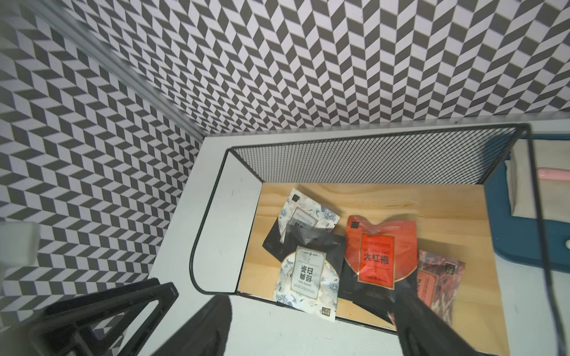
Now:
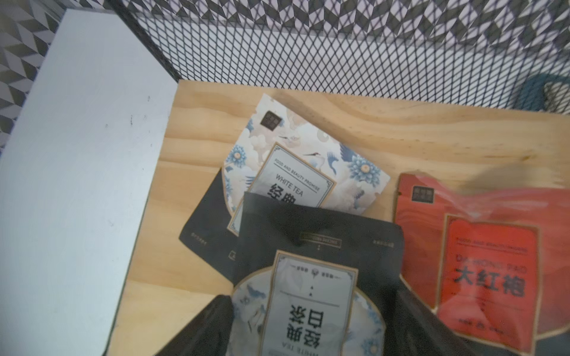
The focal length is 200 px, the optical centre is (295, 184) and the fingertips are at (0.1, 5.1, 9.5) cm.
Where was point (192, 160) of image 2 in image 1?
[268, 214]
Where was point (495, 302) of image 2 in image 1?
[378, 267]
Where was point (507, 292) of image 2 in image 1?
[382, 262]
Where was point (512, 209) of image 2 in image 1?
[386, 229]
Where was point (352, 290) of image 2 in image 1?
[324, 261]
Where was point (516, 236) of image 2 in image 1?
[385, 240]
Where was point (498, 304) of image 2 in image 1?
[379, 268]
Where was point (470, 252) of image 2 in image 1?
[369, 247]
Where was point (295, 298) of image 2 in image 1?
[303, 262]
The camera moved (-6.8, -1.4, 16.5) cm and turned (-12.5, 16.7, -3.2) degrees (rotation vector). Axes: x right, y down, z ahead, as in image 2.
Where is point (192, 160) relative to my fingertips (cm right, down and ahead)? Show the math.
Same point in image 1: (268, 214)
Lens distortion: small, but non-square pixels can throw off triangulation
Depth by eye ~ 12.4 cm
Right of the camera = (x - centre x) * depth / focal length = (192 - 295) * 12.4 / 200 = -6.4 cm
Down from the camera = (y - centre y) * depth / focal length = (160 - 184) * 12.4 / 200 = -1.5 cm
From the fingertips = (right, down, depth) - fingertips = (-6.4, -1.5, 12.4) - (0.1, 5.1, 9.5) = (-6.5, -6.6, 2.9) cm
Between the fingers? no
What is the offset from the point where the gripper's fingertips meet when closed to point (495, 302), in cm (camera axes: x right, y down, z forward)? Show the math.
Same point in image 1: (378, 267)
Lens distortion: small
Without the rotation = (378, 267) rotated by (12.5, -16.7, 3.2) degrees = (309, 218)
Shift in x = 309 - 495 = -186 px
Pixels from centre = 309 - 295 = 14 px
Depth = (focal length * move right - pixels from centre * move ahead) / shift = (200 * (-6.8) - 14 * 16.5) / (-186) = (-1360 - 231) / (-186) = -1591 / (-186) = 8.6 cm
Right of the camera ~ 8.7 cm
Down from the camera ~ 4.7 cm
From the fingertips = (right, down, depth) - fingertips = (8.7, 4.7, 8.6) - (0.1, 5.1, 9.5) = (8.6, -0.4, -0.9) cm
Between the fingers? no
